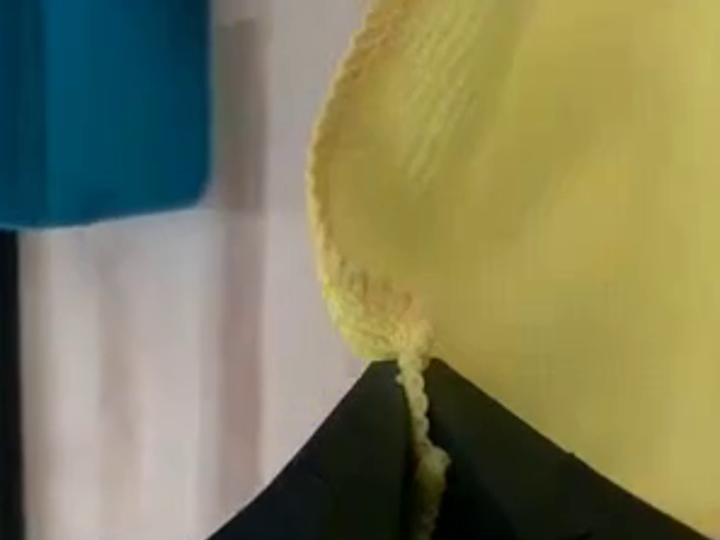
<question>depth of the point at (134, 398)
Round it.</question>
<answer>approx. 35 centimeters</answer>
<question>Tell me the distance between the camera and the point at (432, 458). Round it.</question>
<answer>approx. 9 centimeters</answer>
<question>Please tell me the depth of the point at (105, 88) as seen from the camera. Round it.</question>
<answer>approx. 27 centimeters</answer>
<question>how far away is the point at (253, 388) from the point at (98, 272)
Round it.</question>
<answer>approx. 12 centimeters</answer>
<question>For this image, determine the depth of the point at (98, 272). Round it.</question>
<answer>approx. 37 centimeters</answer>
